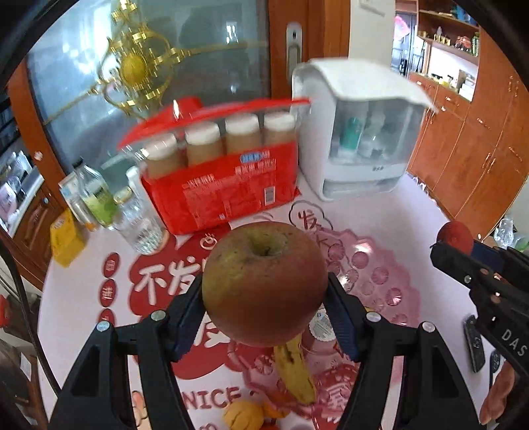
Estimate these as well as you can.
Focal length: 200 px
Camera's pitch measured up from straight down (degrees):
42
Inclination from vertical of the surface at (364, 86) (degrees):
47
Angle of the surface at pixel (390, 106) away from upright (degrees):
9
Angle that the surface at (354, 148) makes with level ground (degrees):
78
